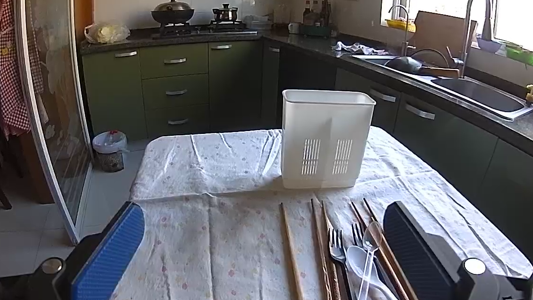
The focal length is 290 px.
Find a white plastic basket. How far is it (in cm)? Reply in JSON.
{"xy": [327, 125], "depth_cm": 44.5}
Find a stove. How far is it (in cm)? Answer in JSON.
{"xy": [169, 31], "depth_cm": 201.5}
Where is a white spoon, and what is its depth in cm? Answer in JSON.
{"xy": [356, 255], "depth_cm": 33.8}
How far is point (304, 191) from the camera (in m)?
0.488
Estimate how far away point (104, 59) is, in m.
1.673
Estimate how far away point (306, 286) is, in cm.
30.8
